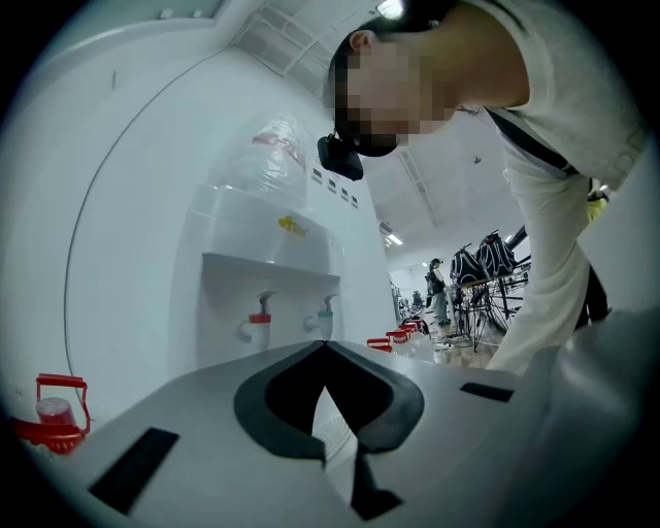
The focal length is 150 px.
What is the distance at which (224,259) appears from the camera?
0.519 ft

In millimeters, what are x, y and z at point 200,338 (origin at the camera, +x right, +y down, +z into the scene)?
(-131, 75, 121)

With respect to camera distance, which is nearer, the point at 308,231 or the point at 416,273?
the point at 308,231

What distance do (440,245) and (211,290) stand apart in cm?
647.0

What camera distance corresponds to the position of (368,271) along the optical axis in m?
1.090

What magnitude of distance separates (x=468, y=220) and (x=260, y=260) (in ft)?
23.447

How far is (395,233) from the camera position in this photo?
18.985ft

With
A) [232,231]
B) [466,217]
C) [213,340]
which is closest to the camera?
[213,340]

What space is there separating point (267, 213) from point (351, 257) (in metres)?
0.771

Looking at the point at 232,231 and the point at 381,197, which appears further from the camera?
the point at 381,197

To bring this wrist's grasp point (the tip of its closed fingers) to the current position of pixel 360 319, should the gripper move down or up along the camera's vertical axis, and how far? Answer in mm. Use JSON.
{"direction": "down", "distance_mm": 255}

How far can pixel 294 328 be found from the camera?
0.241 m

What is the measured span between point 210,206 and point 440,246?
6.452 meters

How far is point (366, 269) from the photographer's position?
106.7cm

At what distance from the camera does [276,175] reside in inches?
12.21

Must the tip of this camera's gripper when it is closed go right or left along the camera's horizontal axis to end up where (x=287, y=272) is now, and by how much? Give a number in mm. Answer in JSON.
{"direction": "left", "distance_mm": 72}

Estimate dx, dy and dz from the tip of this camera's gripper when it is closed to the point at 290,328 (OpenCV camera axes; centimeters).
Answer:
(-7.2, 4.9, 12.6)

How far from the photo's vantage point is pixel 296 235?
0.248 m

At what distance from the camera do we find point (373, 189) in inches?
160.75

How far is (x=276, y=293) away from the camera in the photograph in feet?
0.733

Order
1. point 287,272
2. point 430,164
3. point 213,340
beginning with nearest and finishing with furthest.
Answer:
point 213,340 → point 287,272 → point 430,164

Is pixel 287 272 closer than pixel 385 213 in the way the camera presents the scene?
Yes

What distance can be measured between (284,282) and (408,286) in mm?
6366

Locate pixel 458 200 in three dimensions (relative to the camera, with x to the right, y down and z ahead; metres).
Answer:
(4.252, -2.132, 4.043)

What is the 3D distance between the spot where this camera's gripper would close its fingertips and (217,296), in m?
0.140

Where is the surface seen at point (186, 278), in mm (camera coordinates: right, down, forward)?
(-144, 14, 123)

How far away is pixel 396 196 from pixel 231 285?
16.757 feet
